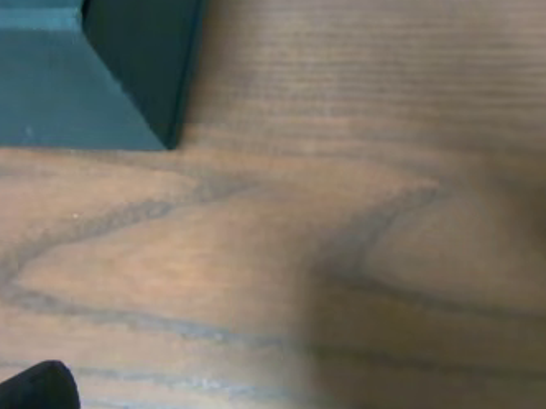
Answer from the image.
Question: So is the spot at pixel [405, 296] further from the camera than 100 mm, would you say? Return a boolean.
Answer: true

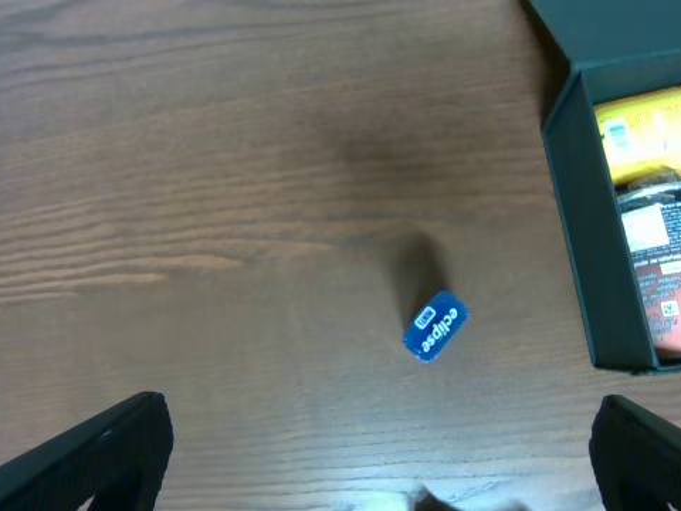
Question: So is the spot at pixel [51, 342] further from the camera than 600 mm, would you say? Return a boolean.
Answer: false

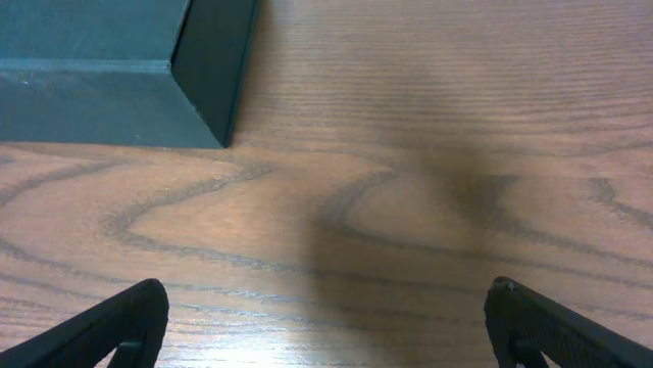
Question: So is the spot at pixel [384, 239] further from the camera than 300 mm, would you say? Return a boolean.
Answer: false

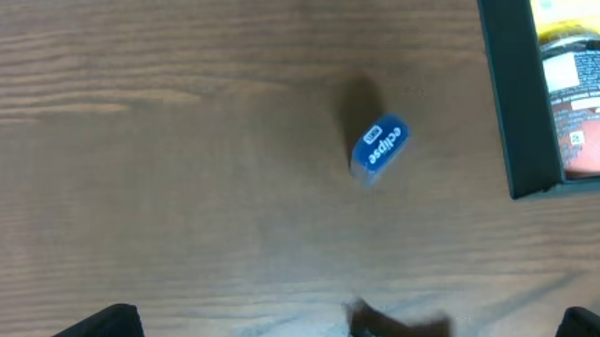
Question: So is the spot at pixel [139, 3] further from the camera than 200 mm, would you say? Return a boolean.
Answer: true

